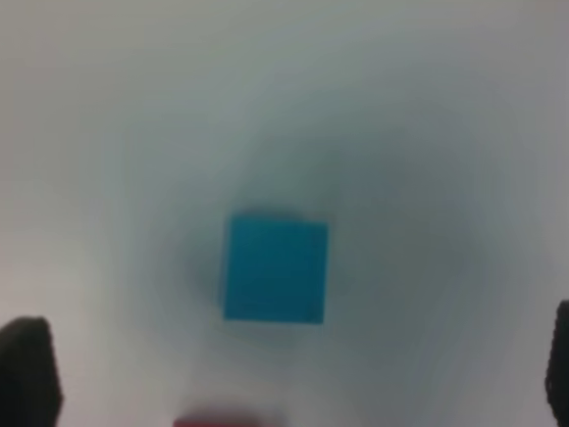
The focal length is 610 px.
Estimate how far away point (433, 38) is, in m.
0.293
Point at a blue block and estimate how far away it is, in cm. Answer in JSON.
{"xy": [275, 266], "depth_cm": 23.5}
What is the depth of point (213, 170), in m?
0.270
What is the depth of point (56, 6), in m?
0.270
